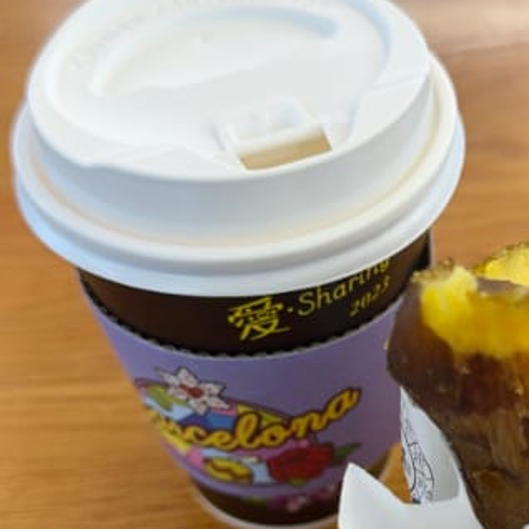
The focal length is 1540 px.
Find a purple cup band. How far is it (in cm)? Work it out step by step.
Location: (266, 410)
Edges: (140, 396), (396, 420)
Size in pixels = sqrt((396 - 140)^2 + (420 - 396)^2) = 257 px
Actual size: about 5.9 cm
Distance = focal length * actual size / size in pixels = 1540 * 5.9 / 257 = 35.4 cm
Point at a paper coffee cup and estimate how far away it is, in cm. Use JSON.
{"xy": [243, 213], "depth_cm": 31.8}
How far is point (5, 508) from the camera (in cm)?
40.2
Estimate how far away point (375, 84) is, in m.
0.340
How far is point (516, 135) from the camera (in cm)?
51.4
